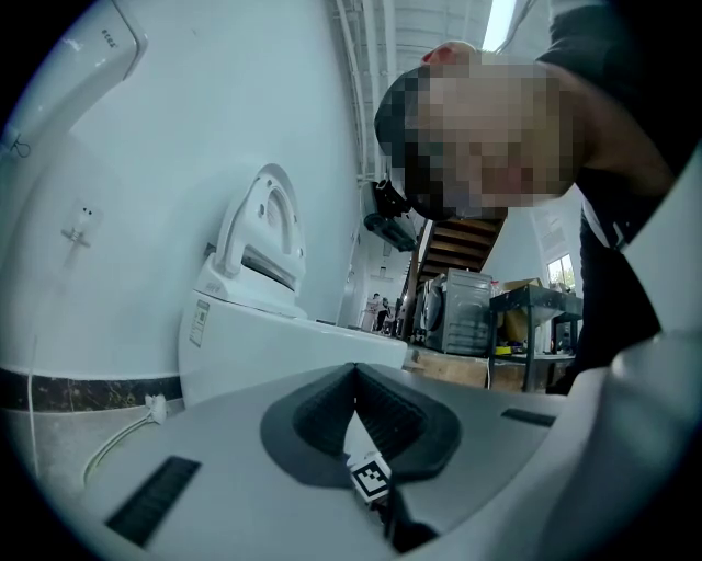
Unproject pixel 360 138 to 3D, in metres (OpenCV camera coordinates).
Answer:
(0.124, -1.842, 1.706)

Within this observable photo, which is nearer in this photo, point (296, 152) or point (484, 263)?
point (296, 152)

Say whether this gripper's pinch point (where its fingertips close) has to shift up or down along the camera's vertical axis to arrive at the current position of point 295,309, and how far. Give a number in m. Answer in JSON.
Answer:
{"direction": "down", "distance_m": 0.048}

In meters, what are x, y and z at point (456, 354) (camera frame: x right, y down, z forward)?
(0.949, 0.645, 1.256)

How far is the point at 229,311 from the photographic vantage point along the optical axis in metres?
0.28

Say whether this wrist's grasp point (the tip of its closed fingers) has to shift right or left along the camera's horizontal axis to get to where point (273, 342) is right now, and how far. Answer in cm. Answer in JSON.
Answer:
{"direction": "left", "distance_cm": 14.4}

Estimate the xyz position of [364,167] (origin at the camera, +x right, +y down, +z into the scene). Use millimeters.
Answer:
(196, -1609, 2011)

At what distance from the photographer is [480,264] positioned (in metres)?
2.74

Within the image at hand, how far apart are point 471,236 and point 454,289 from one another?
1805mm

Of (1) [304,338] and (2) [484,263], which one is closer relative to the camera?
(1) [304,338]

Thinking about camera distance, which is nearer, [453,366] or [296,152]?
[296,152]

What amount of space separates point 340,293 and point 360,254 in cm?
150.8

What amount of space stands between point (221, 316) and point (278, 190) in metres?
0.56

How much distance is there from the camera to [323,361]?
0.27 metres

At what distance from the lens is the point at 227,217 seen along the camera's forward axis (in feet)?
1.21

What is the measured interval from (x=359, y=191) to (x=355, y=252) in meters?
1.11

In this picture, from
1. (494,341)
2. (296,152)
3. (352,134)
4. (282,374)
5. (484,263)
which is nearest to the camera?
(282,374)

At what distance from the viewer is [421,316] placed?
7.431ft

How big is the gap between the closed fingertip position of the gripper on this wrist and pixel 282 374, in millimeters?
231

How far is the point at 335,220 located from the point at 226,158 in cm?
133.9

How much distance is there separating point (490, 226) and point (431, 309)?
82.27 inches

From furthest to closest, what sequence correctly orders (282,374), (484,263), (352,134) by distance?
1. (484,263)
2. (352,134)
3. (282,374)

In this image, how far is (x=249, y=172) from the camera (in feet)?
1.76

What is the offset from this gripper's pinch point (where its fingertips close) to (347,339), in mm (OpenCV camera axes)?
(-14, 45, 166)

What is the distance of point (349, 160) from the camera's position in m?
1.75

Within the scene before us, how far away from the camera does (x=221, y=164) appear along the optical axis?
0.41 m

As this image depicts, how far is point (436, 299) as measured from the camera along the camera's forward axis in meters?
1.58
